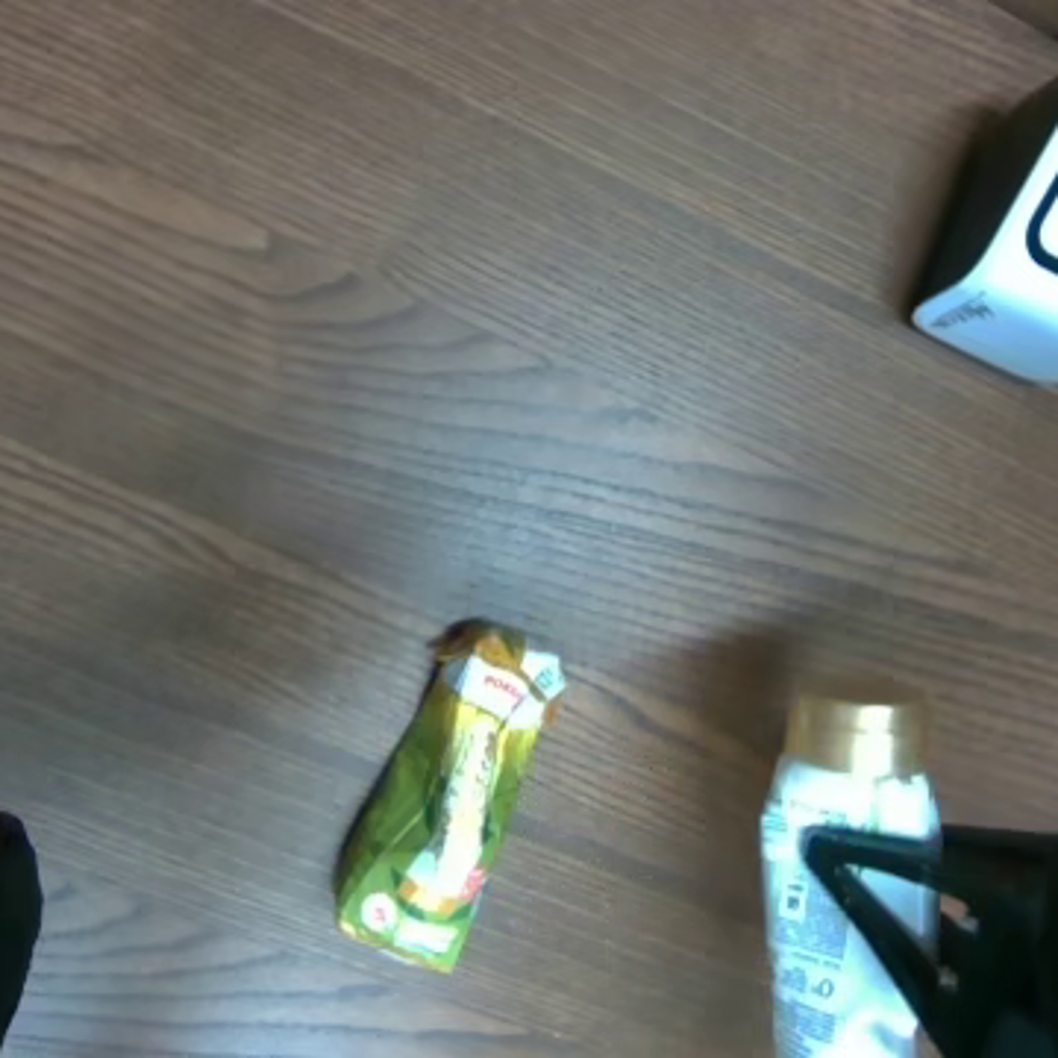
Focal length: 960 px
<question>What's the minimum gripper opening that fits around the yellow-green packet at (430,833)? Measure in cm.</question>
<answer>About 5.4 centimeters, judging by the image.</answer>
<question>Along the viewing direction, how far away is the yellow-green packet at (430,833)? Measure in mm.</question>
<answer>Its depth is about 378 millimeters.</answer>
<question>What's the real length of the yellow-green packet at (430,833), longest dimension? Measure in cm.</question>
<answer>About 13.6 centimeters, I think.</answer>
